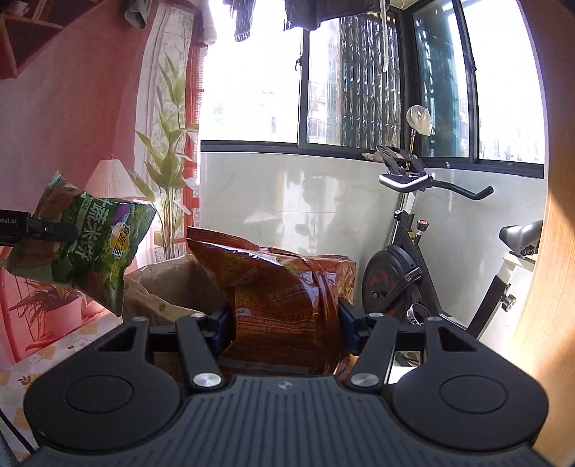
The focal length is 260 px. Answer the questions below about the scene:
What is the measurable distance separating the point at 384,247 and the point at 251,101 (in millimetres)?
1179

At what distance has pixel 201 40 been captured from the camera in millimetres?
911

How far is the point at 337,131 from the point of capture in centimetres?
155.1

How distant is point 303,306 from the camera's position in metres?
0.119

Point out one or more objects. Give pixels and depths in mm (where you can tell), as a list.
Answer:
- exercise bike [413,280]: 1043 mm
- brown paper bag [165,284]: 434 mm
- orange-red snack bag [284,287]: 124 mm
- yellow flowered cloth [54,356]
- lamp [108,180]: 653 mm

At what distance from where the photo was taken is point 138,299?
1.020ft

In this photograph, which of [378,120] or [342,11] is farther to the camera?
[378,120]

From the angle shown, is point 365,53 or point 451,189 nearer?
point 451,189

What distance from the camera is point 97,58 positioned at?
1.597 ft

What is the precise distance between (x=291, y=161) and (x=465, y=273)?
1.045m

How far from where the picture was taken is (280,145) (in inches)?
56.97

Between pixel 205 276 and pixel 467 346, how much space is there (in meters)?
0.483

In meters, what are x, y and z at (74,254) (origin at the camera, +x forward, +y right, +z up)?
(0.214, -0.218, -0.019)

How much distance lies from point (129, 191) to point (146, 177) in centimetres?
9.6

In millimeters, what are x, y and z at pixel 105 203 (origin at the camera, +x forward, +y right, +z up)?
(243, -195, 36)

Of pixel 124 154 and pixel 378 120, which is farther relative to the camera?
pixel 378 120

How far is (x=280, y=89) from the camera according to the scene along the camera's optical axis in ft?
4.564

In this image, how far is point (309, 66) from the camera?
4.550 ft
